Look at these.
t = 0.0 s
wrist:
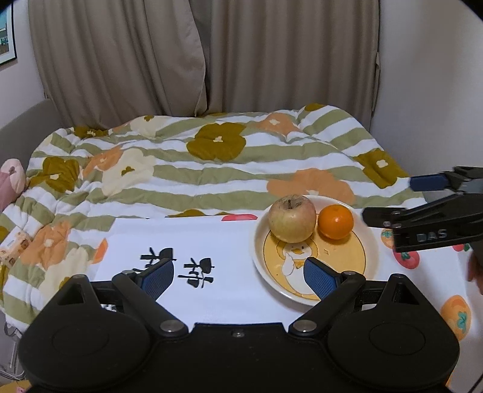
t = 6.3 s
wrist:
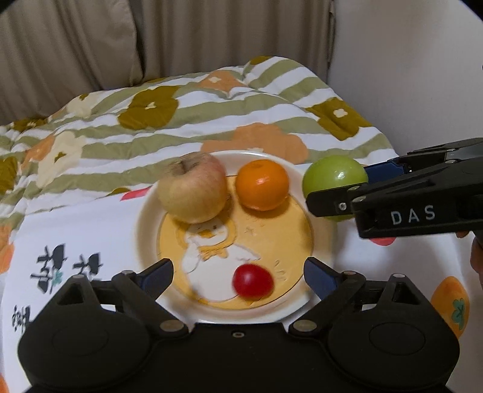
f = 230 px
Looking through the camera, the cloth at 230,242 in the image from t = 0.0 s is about 35 cm away.
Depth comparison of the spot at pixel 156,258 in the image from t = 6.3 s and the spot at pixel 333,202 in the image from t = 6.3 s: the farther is the spot at pixel 156,258 in the image from t = 6.3 s.
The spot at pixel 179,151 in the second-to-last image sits 91 cm from the camera.
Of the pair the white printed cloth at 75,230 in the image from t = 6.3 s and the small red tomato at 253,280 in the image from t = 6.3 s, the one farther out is the white printed cloth.
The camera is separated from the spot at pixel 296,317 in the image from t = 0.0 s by 26 cm.
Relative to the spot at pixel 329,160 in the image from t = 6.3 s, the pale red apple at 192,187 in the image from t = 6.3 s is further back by 4 cm.
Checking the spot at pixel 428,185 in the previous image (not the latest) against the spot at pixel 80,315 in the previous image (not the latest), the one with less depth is the spot at pixel 80,315 in the previous image (not the latest).
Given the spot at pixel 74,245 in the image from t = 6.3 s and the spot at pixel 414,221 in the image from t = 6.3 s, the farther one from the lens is the spot at pixel 74,245 in the image from t = 6.3 s.
